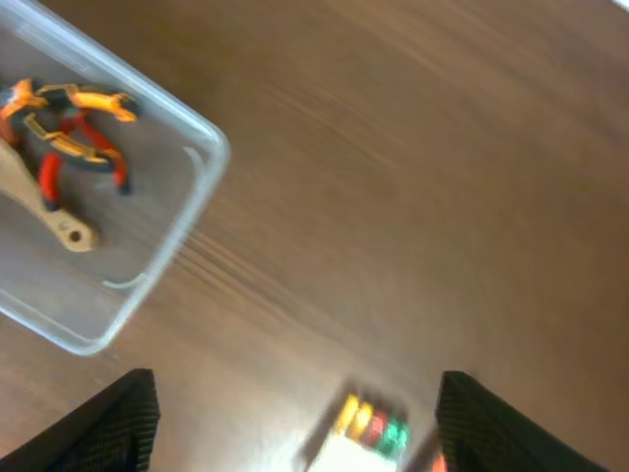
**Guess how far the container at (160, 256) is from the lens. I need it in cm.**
I'd say 38.4cm.

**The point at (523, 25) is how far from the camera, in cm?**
40.9cm or so.

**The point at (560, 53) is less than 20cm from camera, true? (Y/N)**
N

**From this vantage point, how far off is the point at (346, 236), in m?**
It's 0.401m away.

